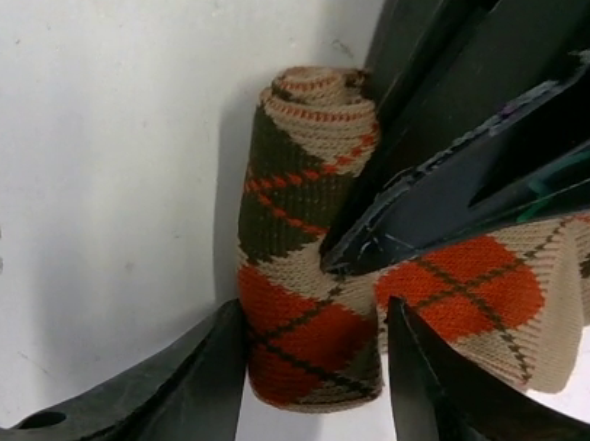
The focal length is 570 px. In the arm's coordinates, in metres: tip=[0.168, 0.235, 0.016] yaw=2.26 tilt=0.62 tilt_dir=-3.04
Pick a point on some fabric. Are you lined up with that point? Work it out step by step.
Fabric: at (513, 295)
Going straight down, the gripper lands at: (315, 313)
Gap right in the image ≈ 0.057 m
Gap up in the image ≈ -0.002 m
Image right, in the arm's axes = (cos(yaw), sin(yaw)) = (cos(2.26), sin(2.26)) = (-0.636, 0.772)
Image up, in the arm's axes = (-sin(yaw), cos(yaw)) = (-0.772, -0.636)
Move = gap right × image right + gap up × image up = 0.057 × (-0.636, 0.772) + (-0.002) × (-0.772, -0.636) = (-0.035, 0.045) m
Target = tip + move = (0.168, 0.235) + (-0.035, 0.045) = (0.133, 0.280) m
Length of the move = √((-0.035)² + 0.045²) = 0.057 m
Lined up (within 0.02 m)? 0.057 ≥ 0.02, so no
